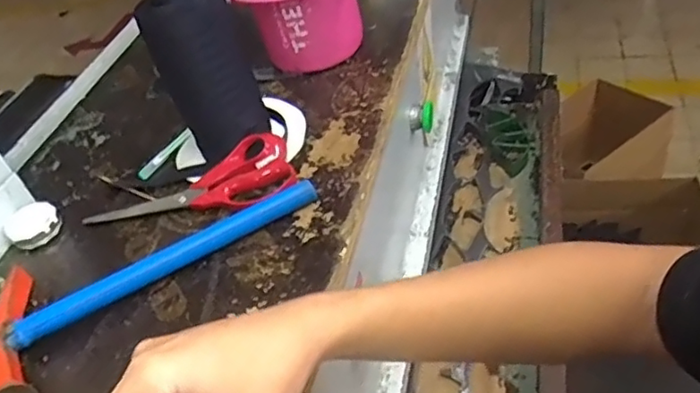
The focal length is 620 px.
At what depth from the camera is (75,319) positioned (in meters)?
0.492

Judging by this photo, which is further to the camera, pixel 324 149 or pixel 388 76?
pixel 388 76

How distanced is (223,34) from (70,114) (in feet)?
1.077

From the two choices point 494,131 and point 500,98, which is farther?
point 500,98

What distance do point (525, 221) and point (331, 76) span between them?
395 millimetres

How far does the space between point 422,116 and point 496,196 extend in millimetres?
253

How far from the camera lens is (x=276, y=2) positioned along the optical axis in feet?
2.161

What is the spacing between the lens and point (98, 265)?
0.550 meters

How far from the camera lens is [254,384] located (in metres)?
0.313

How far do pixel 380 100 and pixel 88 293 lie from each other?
33.6cm

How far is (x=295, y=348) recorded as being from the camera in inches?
12.99

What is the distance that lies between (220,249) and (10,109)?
1.221 m

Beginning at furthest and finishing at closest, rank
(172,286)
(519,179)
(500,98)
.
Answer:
(500,98) → (519,179) → (172,286)

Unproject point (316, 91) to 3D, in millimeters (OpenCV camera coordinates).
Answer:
(-38, -117, 689)

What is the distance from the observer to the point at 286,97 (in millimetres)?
690

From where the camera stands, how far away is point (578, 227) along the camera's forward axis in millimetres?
1923

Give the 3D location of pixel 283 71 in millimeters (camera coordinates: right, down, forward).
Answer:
(-80, -150, 735)

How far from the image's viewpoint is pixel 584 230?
195.8 centimetres

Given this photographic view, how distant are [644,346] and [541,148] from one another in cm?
65.2

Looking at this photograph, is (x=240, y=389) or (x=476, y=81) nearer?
(x=240, y=389)

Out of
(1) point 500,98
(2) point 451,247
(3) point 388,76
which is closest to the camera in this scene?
(3) point 388,76

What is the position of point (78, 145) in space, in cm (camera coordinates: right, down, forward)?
(-31.4, -5.9, 71.0)

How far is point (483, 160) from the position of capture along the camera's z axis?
101.9cm
